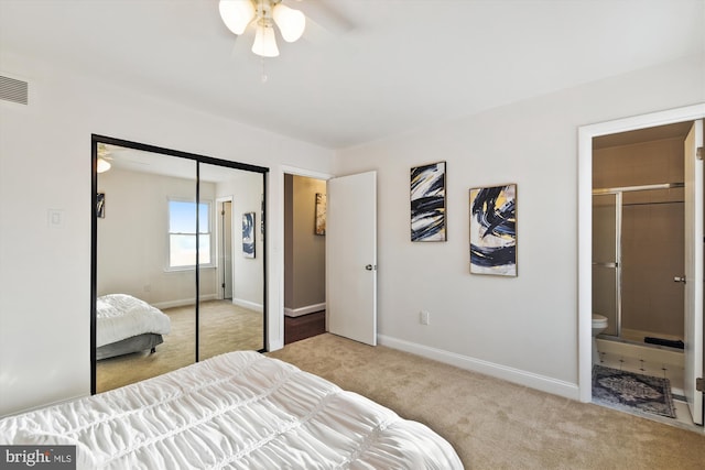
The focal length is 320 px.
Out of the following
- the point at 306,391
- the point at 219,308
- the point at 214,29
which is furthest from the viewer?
the point at 219,308

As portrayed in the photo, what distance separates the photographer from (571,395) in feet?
8.18

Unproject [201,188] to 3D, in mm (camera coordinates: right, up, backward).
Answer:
(-1462, 447, -3057)

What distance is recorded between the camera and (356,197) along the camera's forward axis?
12.9ft

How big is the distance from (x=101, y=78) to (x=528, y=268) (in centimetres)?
370

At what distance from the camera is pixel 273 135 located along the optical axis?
359 centimetres

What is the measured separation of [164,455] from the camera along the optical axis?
1026 millimetres

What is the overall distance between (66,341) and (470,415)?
2.91 metres

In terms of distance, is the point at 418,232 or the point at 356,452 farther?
the point at 418,232

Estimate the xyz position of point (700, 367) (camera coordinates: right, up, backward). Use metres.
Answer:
(2.30, -0.87, -2.10)

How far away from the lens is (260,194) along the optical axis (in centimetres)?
350

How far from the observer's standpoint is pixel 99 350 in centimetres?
243

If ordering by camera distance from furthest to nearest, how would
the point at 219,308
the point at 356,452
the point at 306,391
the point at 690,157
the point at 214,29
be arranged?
the point at 219,308
the point at 690,157
the point at 214,29
the point at 306,391
the point at 356,452

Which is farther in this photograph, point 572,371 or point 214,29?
point 572,371

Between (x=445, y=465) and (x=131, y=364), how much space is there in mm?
2705

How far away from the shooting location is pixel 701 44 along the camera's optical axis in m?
1.97

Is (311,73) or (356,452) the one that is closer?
(356,452)

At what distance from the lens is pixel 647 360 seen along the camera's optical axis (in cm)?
323

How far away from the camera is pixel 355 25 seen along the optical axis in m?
1.76

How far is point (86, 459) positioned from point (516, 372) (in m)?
2.94

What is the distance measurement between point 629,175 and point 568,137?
6.50 feet

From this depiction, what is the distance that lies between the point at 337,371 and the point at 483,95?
9.13 ft

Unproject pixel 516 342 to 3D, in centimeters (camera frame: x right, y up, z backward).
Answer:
(144, -95, -279)
